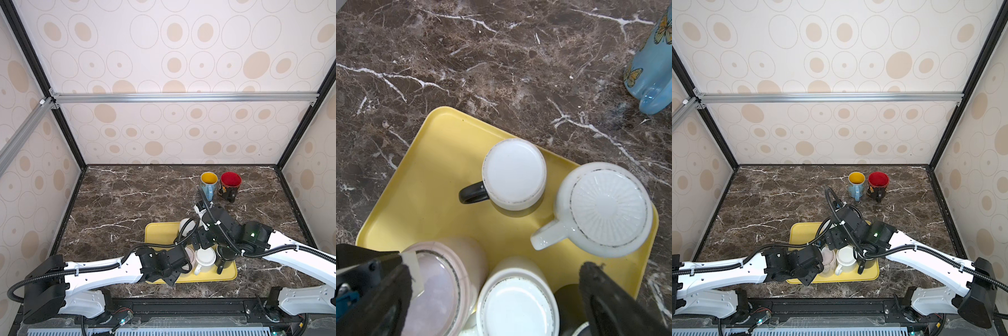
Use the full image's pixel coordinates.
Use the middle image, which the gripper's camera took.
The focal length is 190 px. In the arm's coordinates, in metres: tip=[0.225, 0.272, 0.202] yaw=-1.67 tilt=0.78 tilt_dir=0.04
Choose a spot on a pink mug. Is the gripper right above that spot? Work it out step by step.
Pink mug: pixel (442, 285)
Going straight down, the gripper lands at: (511, 244)
Error right in the image ≈ -0.056 m
Error up in the image ≈ -0.024 m
Image right, in the arm's axes = (cos(yaw), sin(yaw)) = (cos(-1.67), sin(-1.67)) = (-0.099, -0.995)
Image up, in the arm's axes = (-sin(yaw), cos(yaw)) = (0.995, -0.099)
Move = error right × image right + error up × image up = -0.056 × (-0.099, -0.995) + (-0.024) × (0.995, -0.099) = (-0.018, 0.058) m
Target = tip + move = (0.225, 0.272) + (-0.018, 0.058) = (0.207, 0.330) m
Length of the move = √((-0.018)² + 0.058²) = 0.061 m
Lined up (within 0.02 m)? 0.061 ≥ 0.02, so no
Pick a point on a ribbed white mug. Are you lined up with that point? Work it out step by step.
Ribbed white mug: pixel (605, 209)
Going straight down, the gripper lands at: (511, 244)
Error right in the image ≈ 0.101 m
Error up in the image ≈ 0.037 m
Image right, in the arm's axes = (cos(yaw), sin(yaw)) = (cos(-1.67), sin(-1.67)) = (-0.099, -0.995)
Image up, in the arm's axes = (-sin(yaw), cos(yaw)) = (0.995, -0.099)
Move = error right × image right + error up × image up = 0.101 × (-0.099, -0.995) + 0.037 × (0.995, -0.099) = (0.027, -0.104) m
Target = tip + move = (0.225, 0.272) + (0.027, -0.104) = (0.252, 0.168) m
Length of the move = √(0.027² + (-0.104)²) = 0.107 m
Lined up (within 0.02 m)? 0.107 ≥ 0.02, so no
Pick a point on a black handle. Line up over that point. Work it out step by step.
Black handle: pixel (474, 193)
Going straight down, the gripper lands at: (511, 244)
Error right in the image ≈ -0.042 m
Error up in the image ≈ 0.060 m
Image right, in the arm's axes = (cos(yaw), sin(yaw)) = (cos(-1.67), sin(-1.67)) = (-0.099, -0.995)
Image up, in the arm's axes = (-sin(yaw), cos(yaw)) = (0.995, -0.099)
Move = error right × image right + error up × image up = -0.042 × (-0.099, -0.995) + 0.060 × (0.995, -0.099) = (0.064, 0.036) m
Target = tip + move = (0.225, 0.272) + (0.064, 0.036) = (0.289, 0.308) m
Length of the move = √(0.064² + 0.036²) = 0.073 m
Lined up already (within 0.02 m)? 0.073 ≥ 0.02, so no
